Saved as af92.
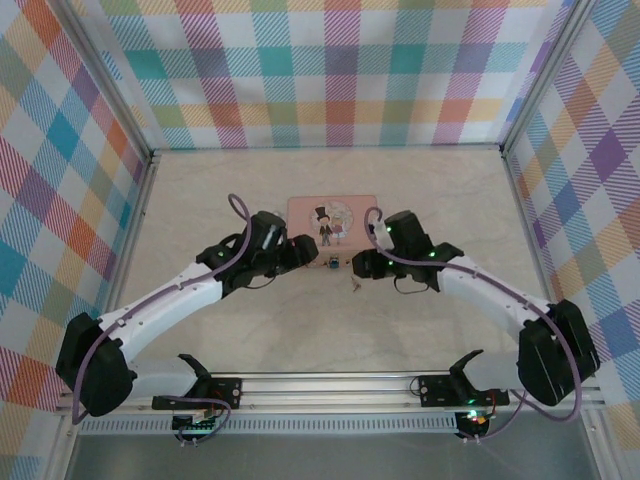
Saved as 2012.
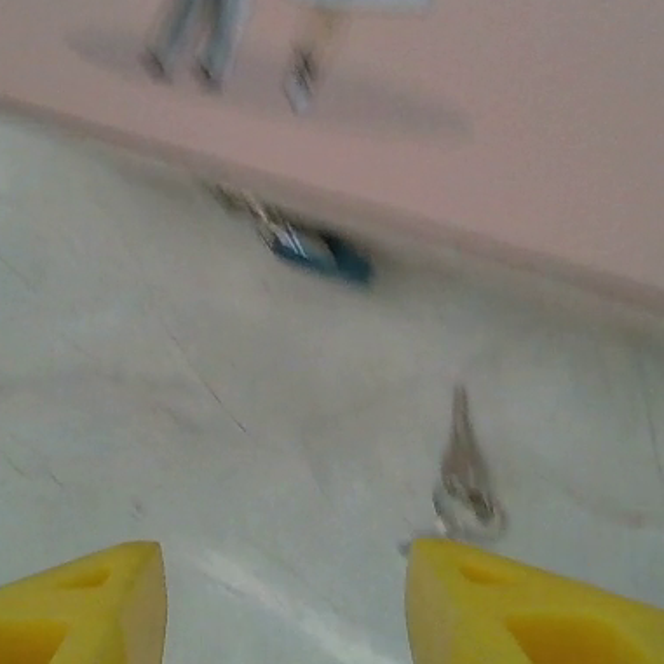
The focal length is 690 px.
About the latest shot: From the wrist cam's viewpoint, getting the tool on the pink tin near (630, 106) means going up.
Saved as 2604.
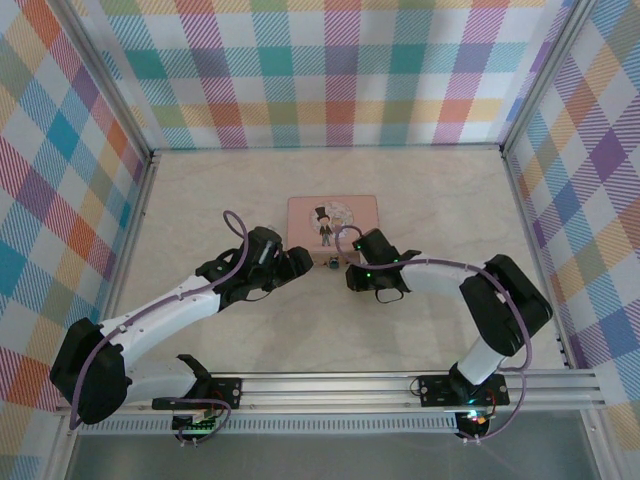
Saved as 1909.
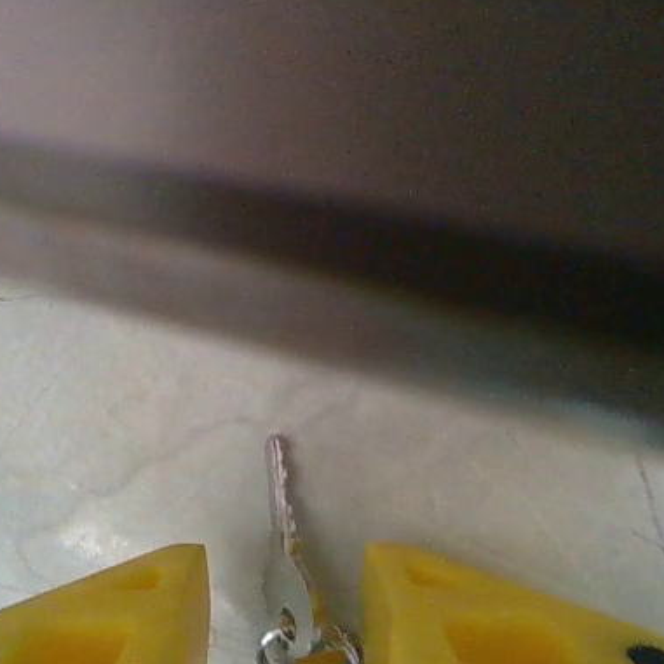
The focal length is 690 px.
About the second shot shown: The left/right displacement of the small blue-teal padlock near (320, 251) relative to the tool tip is 1.0 centimetres to the right.
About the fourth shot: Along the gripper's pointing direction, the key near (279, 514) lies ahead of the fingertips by 1.1 centimetres.
